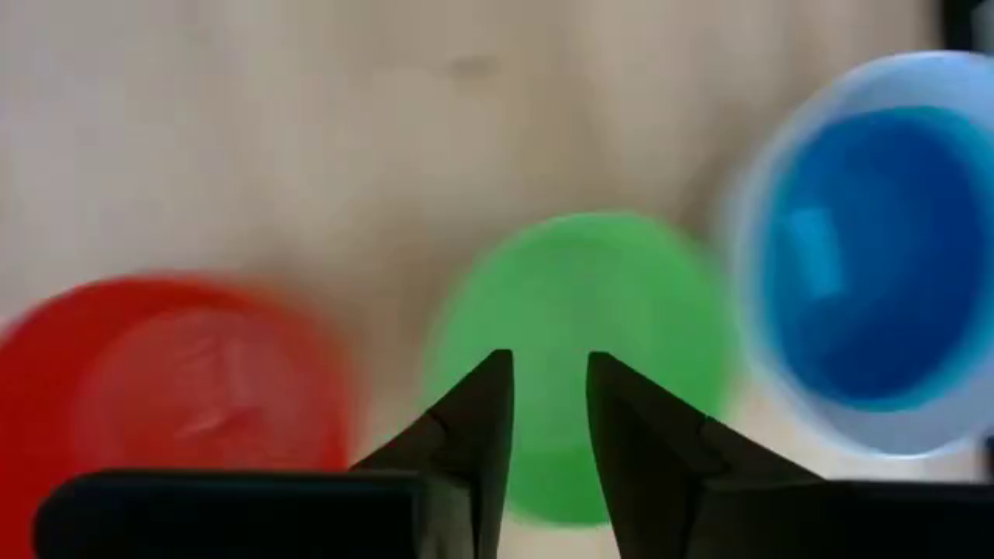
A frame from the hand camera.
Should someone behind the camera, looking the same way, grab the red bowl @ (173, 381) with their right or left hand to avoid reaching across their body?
Left.
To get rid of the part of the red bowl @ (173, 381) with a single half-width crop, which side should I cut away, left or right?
Left.
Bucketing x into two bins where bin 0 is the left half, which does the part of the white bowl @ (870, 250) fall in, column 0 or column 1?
Column 1.
